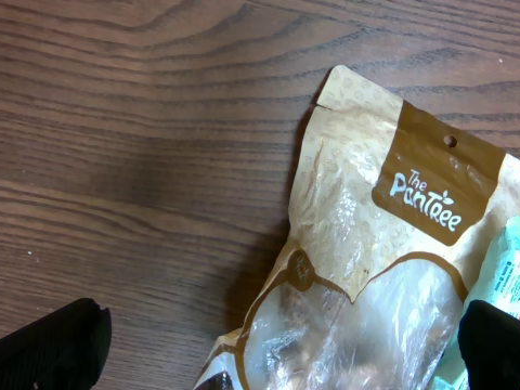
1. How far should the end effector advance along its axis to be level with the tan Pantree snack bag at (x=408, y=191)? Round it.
approximately 4 in
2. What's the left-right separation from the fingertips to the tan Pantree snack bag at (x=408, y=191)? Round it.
right: 3 in
